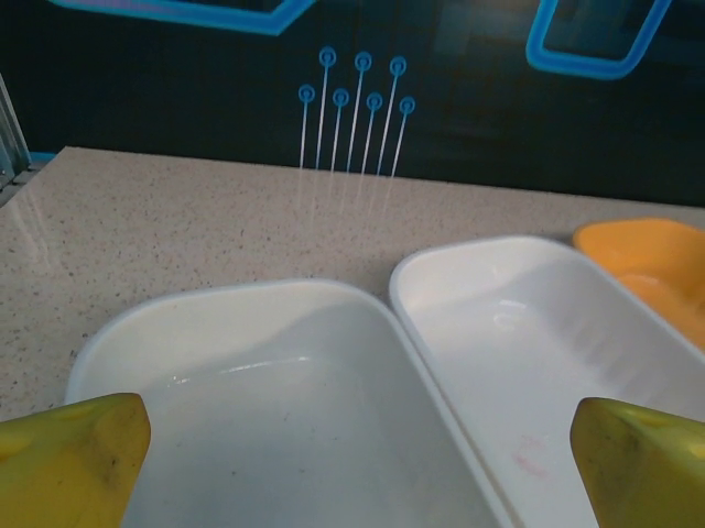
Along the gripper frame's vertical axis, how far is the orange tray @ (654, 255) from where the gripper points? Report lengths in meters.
The gripper should go 0.102 m down.
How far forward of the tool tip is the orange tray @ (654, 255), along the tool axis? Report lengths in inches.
11.7 in from the fingertips.
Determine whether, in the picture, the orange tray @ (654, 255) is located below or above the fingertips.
In the picture, the orange tray @ (654, 255) is above the fingertips.
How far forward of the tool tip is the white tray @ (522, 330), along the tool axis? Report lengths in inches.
8.2 in from the fingertips.
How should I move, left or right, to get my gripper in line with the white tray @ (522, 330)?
Easy: right.
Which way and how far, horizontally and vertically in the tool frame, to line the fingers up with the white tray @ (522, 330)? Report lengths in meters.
It's 0.128 m right and 0.126 m down.
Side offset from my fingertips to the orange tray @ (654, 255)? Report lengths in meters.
It's 0.278 m right.
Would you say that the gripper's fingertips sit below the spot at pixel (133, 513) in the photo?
No.
